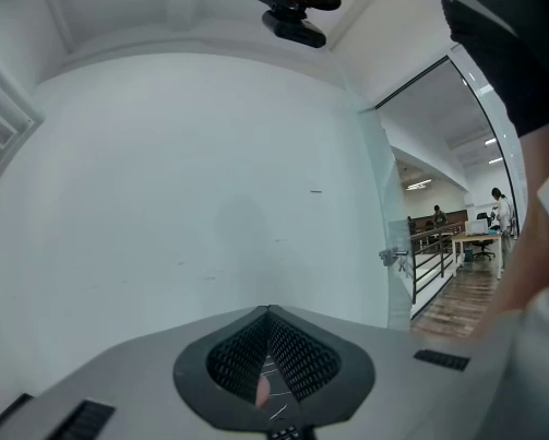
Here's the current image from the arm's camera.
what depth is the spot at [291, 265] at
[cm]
85.6

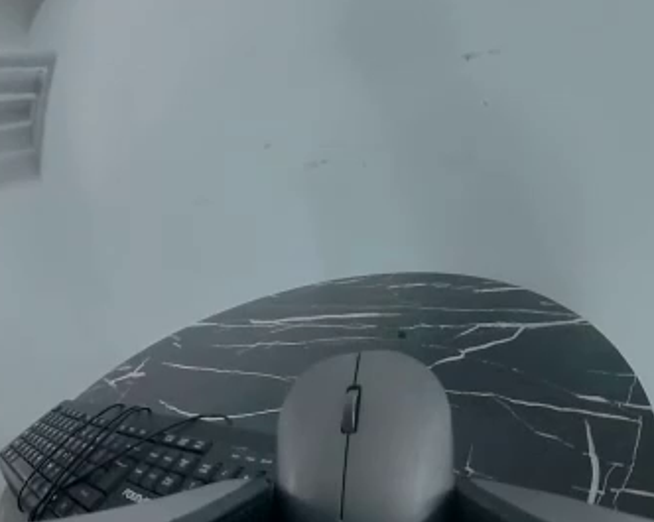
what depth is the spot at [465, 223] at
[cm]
58.1

